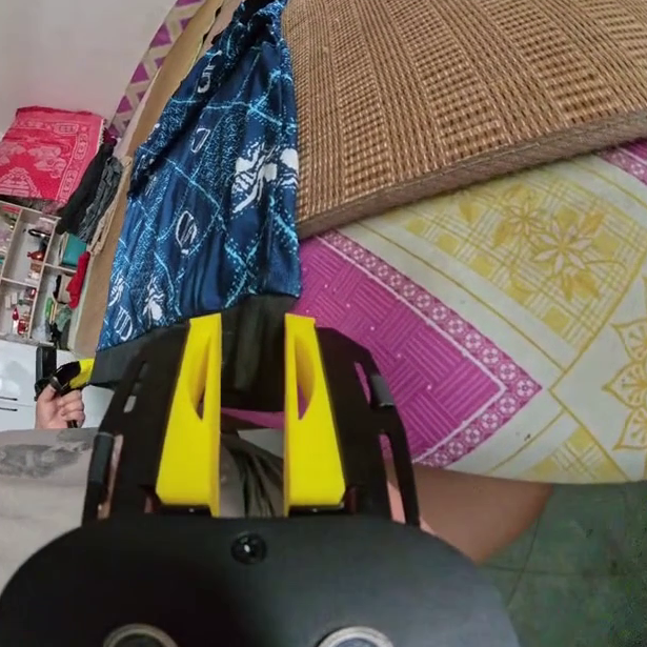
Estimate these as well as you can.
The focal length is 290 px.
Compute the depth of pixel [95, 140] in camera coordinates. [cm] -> approximately 217.4 centimetres
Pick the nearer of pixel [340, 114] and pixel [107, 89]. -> pixel [340, 114]
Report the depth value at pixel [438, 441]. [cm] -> approximately 20.2 centimetres
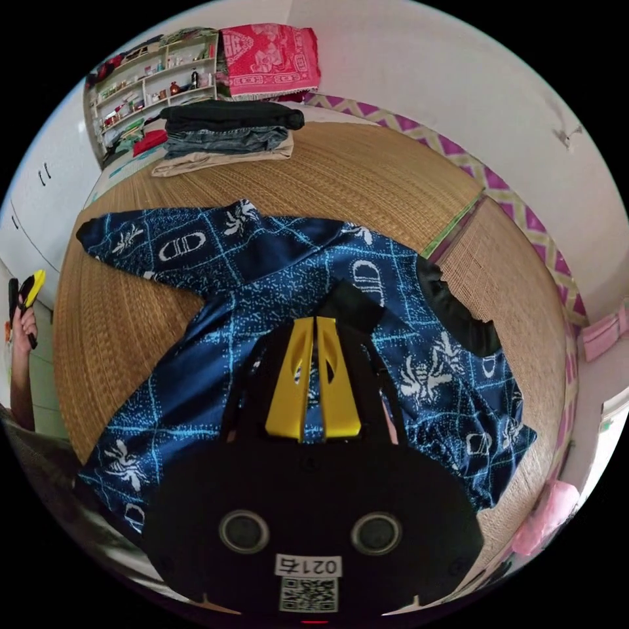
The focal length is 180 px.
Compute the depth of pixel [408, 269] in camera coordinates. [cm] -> approximately 33.2 centimetres
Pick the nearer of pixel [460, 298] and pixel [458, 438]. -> pixel [458, 438]
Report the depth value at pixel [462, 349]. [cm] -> approximately 29.2 centimetres
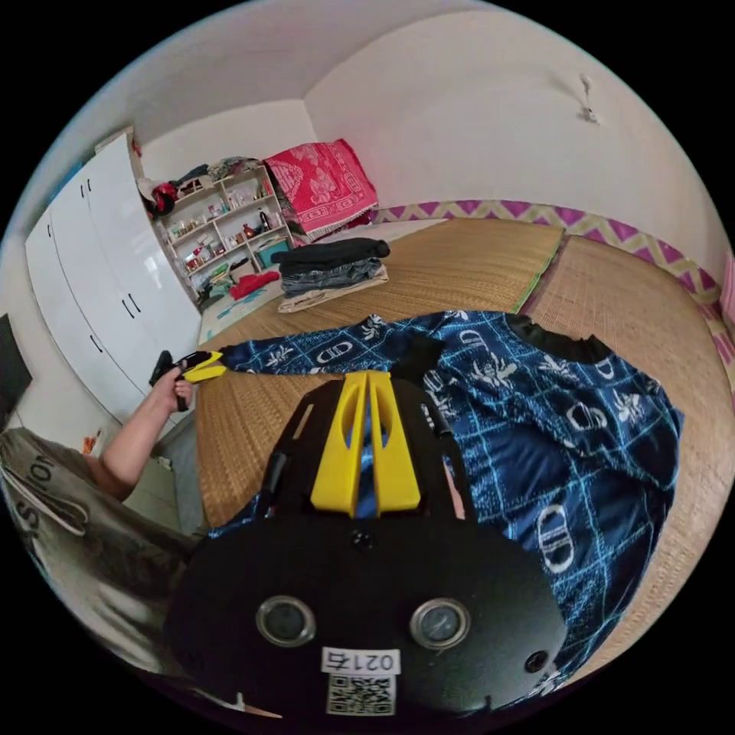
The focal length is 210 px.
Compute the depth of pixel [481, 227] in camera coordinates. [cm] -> approximately 137.1 centimetres
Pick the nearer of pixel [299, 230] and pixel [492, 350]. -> pixel [492, 350]
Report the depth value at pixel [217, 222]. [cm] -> approximately 186.0 centimetres
